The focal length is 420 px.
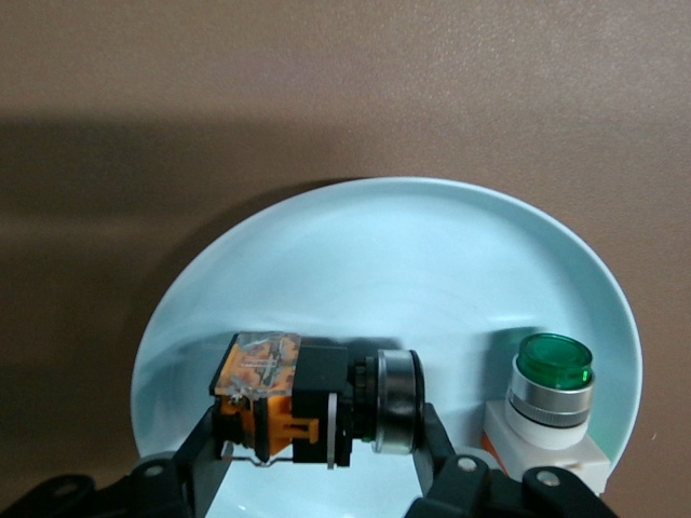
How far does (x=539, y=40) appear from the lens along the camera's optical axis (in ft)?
0.420

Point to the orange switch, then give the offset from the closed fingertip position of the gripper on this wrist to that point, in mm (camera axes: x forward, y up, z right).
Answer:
(285,397), offset (-36, 21, -9)

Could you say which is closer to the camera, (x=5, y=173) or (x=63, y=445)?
(x=5, y=173)

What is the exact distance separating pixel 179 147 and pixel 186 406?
0.098 meters

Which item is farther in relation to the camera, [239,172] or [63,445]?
[63,445]

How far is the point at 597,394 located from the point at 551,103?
0.372ft

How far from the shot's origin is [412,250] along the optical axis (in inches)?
5.78

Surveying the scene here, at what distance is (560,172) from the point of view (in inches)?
5.63

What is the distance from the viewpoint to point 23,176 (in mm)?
136

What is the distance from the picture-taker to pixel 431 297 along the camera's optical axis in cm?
15.4

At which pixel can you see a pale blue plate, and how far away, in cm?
(377, 259), 14.8 cm

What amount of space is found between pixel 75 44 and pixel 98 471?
16.7 cm

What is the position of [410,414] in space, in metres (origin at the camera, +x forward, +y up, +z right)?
(0.133, -0.049, 0.020)

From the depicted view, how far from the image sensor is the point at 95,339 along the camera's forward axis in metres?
0.157

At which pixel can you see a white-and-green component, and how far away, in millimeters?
[551, 401], 141 millimeters

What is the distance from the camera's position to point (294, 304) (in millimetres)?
153

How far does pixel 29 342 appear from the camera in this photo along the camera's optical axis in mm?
157

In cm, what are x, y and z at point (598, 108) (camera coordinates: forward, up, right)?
(13.6, 5.1, 8.2)

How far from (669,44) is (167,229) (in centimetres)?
17.3

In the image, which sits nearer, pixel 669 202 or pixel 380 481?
pixel 669 202
